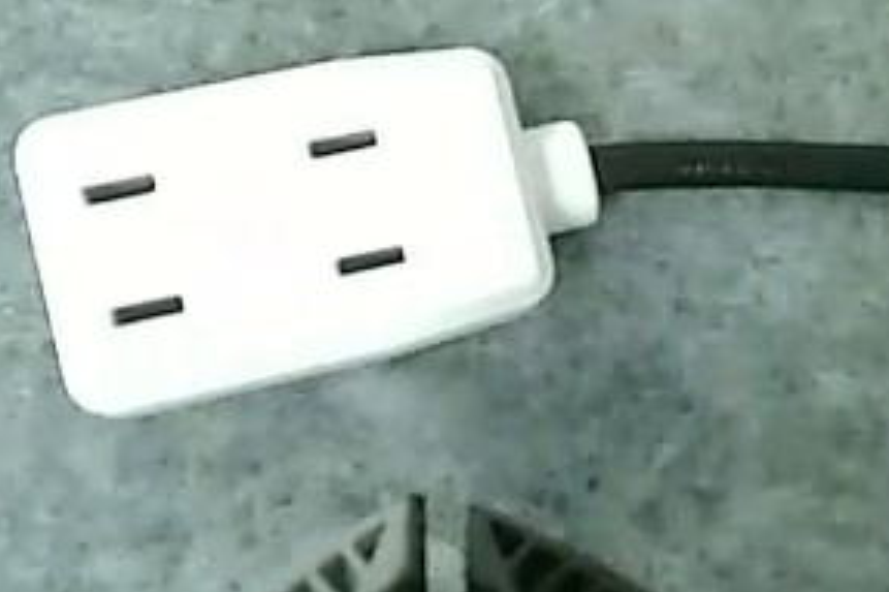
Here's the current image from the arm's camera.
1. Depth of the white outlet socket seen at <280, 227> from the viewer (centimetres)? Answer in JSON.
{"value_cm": 13.7}
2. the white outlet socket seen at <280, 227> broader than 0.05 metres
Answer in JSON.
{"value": false}
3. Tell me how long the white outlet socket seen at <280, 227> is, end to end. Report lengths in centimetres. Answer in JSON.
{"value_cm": 5.6}
